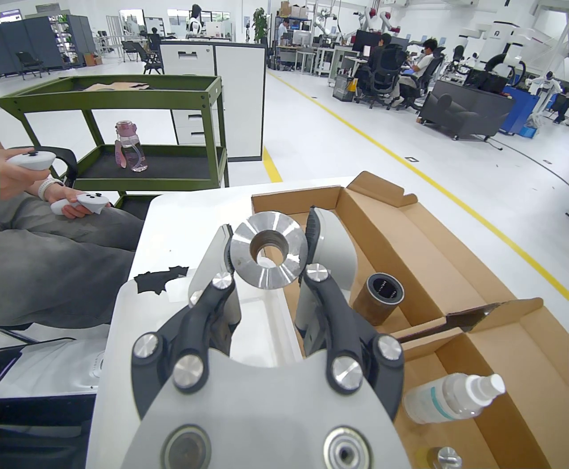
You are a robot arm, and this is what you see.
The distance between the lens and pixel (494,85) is 252.0 cm.
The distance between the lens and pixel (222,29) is 507.2 cm.
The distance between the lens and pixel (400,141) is 260.7 cm.
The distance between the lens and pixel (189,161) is 105.6 cm.
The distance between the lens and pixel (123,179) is 82.9 cm.
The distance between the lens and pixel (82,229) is 52.7 cm.
